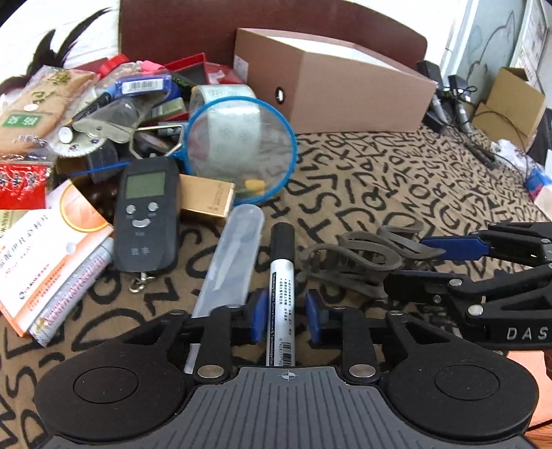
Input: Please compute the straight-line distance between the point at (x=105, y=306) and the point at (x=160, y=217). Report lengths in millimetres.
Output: 72 millimetres.
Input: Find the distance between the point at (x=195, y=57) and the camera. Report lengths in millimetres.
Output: 286 millimetres.
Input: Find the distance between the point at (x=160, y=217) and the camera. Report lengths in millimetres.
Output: 155 millimetres.
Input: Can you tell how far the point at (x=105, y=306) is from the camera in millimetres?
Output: 135 millimetres.
